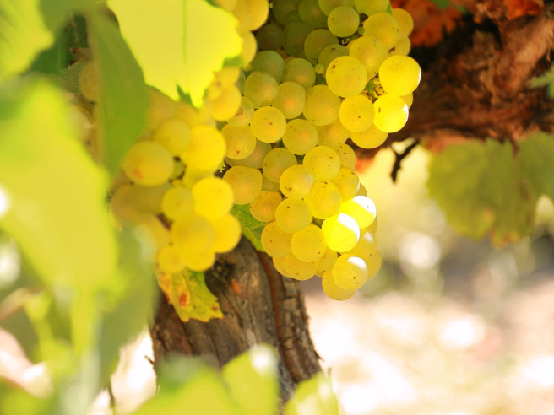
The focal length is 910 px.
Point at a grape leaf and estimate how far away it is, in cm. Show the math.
Location: (116, 92)
Opposite edges: (105, 16), (118, 169)
Apparent span = sqrt((118 - 105)^2 + (169 - 16)^2) = 154 px
Physical span: about 5.0 cm
Depth = focal length * physical span / apparent span = 910 * 5.0 / 154 = 29.5 cm
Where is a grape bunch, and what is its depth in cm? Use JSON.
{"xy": [314, 123], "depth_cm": 39.2}
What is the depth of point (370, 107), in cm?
38.7
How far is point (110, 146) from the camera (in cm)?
28.6
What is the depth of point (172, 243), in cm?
29.9
